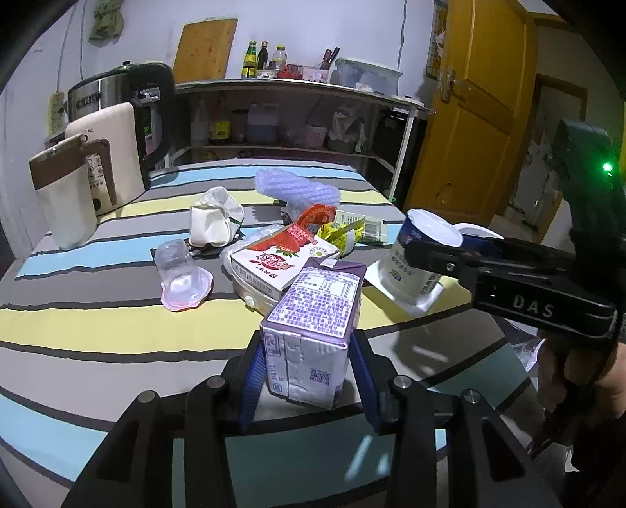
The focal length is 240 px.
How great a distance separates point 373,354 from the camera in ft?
0.32

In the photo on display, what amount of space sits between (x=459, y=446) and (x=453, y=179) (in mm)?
1356

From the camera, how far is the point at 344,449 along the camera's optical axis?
10.6cm

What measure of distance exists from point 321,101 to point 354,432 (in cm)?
141.5

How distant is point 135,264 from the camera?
19.0 centimetres

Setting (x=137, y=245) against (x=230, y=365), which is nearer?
(x=230, y=365)

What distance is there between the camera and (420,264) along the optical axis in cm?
14.6

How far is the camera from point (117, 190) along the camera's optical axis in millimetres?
254

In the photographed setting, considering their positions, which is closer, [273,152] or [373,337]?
[373,337]

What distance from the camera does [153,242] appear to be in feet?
0.72

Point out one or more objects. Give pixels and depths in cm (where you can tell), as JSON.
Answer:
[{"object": "cream kettle", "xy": [113, 156]}, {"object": "brown lid", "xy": [57, 163]}, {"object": "crumpled white carton", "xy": [215, 223], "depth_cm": 20.3}, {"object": "purple drink carton", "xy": [313, 313], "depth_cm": 10.6}, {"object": "striped cloth", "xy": [98, 324]}, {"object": "clear plastic cup", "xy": [180, 274]}]

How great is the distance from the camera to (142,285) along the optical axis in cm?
17.4

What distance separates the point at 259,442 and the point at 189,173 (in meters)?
0.42

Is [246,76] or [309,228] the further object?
[246,76]

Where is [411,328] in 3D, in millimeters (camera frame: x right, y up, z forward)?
(82, -44, 180)

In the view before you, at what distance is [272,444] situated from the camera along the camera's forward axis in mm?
105

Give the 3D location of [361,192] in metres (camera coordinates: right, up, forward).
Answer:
(0.084, 0.134, 0.377)

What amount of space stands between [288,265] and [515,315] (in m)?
0.14
